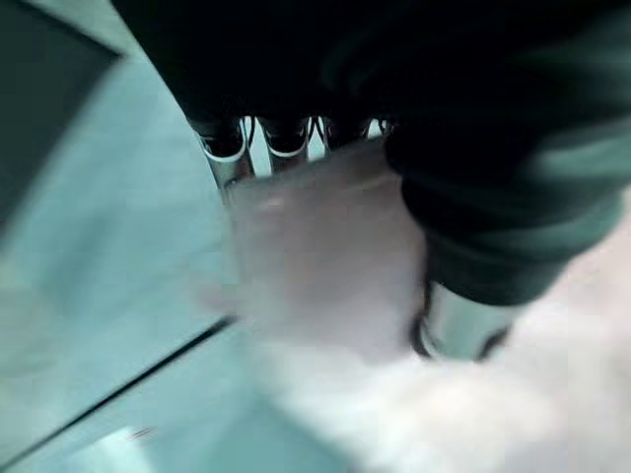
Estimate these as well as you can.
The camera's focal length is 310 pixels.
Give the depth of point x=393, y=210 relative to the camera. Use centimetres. The camera is 11.0 cm from point x=393, y=210.
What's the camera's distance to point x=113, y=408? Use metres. About 0.208 m.
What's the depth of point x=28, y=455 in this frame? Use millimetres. Approximately 209 mm.
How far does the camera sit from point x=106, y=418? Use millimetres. It's roughly 208 mm from the lens.
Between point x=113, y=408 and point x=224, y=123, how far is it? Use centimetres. Best guess: 21.2 cm.
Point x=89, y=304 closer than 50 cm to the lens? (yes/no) yes
